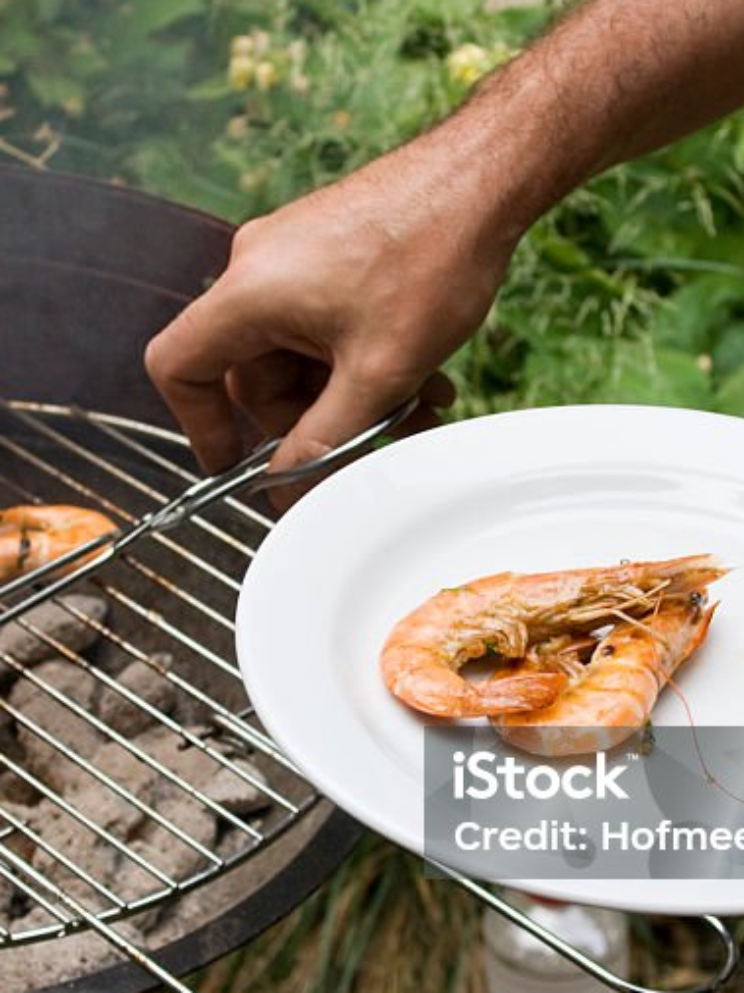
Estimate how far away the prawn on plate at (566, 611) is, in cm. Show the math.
Endpoints: (391, 631), (723, 575)
Physical span ≈ 34.7 cm
Span in pixels = √((723 - 391)² + (631 - 575)²) = 337 px
Focal length ≈ 1830 px
Distance = focal length × physical span / span in pixels = 1830 × 34.7 / 337 = 188.4 cm
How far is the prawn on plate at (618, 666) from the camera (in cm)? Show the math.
Endpoints: (527, 753), (717, 602)
Physical span ≈ 23.9 cm
Span in pixels = √((717 - 527)² + (753 - 602)²) = 243 px
Distance = focal length × physical span / span in pixels = 1830 × 23.9 / 243 = 180.0 cm
